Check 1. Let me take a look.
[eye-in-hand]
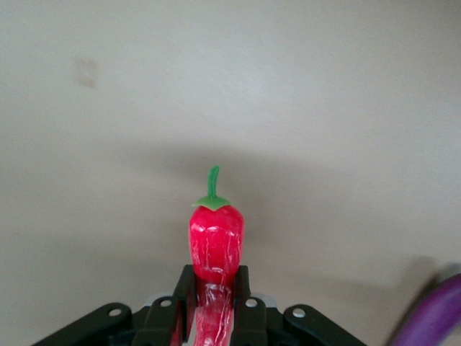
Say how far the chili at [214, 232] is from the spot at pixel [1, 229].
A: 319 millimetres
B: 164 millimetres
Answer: A
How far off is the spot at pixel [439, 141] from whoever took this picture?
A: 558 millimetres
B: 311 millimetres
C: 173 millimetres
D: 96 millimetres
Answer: B
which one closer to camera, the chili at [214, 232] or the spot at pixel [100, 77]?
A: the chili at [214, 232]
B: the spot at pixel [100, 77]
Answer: A
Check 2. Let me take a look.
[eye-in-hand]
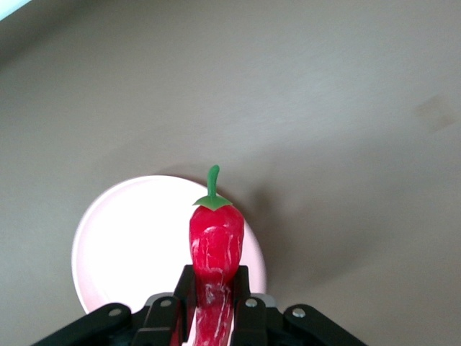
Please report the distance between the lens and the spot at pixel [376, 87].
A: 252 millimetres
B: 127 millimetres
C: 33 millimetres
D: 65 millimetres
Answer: A
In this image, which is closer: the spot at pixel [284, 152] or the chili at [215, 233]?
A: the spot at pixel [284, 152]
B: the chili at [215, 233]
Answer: B
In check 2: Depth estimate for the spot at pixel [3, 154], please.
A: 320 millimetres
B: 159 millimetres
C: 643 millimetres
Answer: A
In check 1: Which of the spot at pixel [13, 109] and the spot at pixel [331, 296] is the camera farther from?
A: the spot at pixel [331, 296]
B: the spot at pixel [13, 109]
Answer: A
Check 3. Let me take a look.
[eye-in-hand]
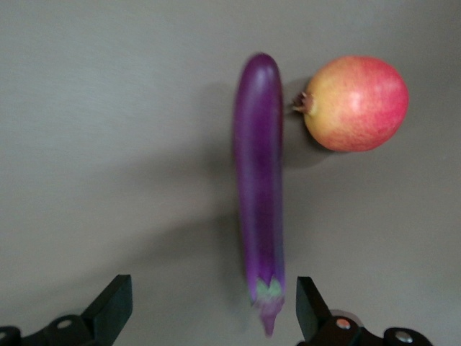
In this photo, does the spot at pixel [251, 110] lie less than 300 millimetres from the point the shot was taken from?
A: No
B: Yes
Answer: B
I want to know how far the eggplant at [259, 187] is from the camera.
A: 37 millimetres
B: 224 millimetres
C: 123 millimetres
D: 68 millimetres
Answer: B
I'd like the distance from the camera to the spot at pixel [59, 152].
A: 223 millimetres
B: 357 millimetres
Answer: A
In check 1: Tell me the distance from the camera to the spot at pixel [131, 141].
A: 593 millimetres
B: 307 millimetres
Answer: B
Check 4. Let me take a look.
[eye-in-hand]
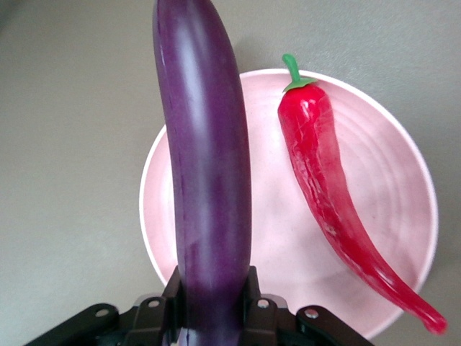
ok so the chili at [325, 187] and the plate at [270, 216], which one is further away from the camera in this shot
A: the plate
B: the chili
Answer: A
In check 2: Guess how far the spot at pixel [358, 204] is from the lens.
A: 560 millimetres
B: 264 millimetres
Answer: B
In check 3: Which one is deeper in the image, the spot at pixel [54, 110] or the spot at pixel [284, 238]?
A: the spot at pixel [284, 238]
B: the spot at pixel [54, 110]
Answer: A
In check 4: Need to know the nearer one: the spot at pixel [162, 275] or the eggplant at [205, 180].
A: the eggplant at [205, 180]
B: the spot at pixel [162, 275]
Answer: A
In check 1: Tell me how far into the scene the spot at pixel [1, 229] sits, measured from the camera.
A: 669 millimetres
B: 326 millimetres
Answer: B
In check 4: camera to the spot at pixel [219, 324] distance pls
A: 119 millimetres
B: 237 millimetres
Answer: A
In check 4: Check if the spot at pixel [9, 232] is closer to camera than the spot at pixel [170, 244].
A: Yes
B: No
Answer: B
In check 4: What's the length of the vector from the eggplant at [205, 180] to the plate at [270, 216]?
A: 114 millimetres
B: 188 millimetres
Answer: A
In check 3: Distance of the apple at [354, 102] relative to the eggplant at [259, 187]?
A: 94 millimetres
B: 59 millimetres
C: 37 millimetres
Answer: A
